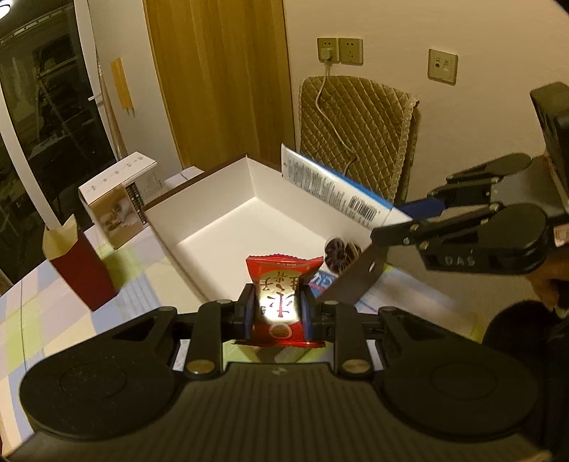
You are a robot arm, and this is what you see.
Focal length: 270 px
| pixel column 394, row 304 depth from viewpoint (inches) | 14 |
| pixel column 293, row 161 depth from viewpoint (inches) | 10 |
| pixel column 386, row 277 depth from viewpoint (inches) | 16 |
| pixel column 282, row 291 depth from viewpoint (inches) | 5 |
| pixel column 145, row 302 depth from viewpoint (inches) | 16 |
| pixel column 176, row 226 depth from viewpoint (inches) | 20 |
